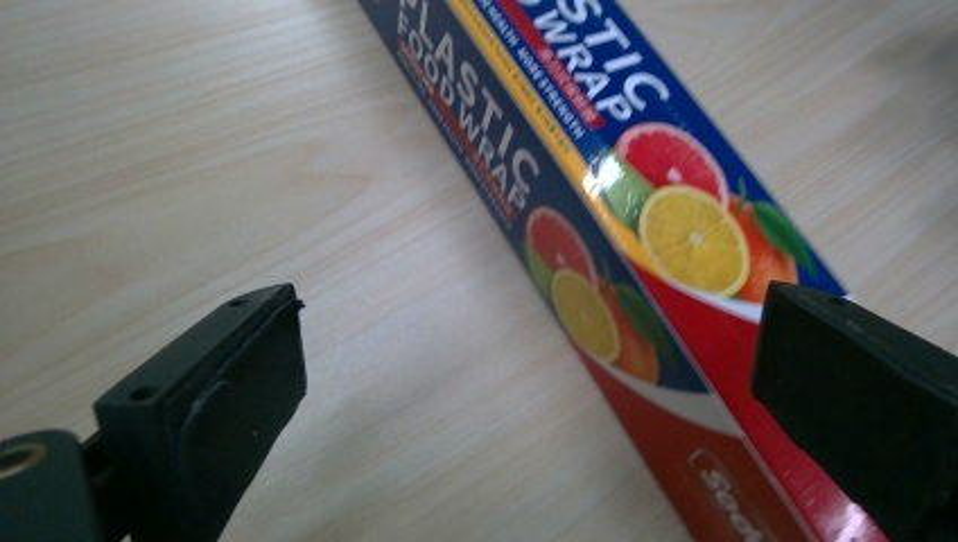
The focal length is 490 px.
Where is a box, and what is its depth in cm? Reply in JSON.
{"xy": [654, 235], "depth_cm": 12.7}
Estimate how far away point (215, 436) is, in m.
0.064
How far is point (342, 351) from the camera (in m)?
0.153
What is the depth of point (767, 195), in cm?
13.7
